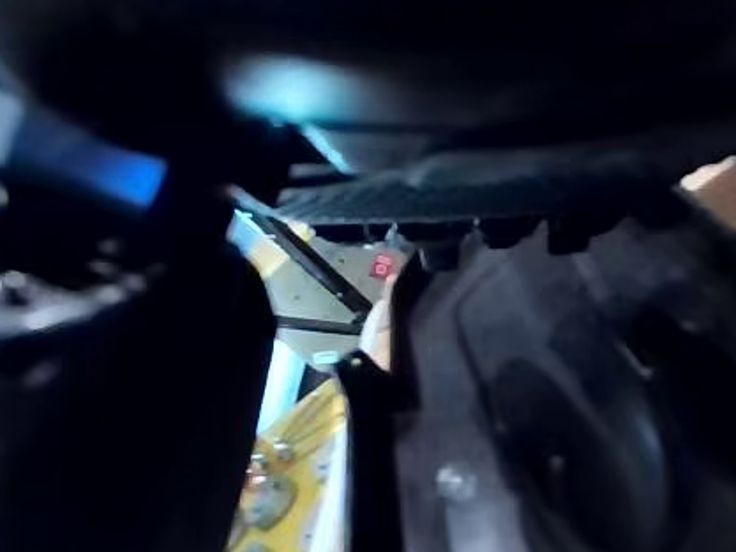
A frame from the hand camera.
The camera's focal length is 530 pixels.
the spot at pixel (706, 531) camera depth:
9 cm
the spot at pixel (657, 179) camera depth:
7 cm
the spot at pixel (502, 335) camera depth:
19 cm
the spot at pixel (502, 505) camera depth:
14 cm
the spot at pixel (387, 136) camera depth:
6 cm
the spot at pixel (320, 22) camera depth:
5 cm
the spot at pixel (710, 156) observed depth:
6 cm
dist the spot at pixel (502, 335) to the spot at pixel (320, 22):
15 cm
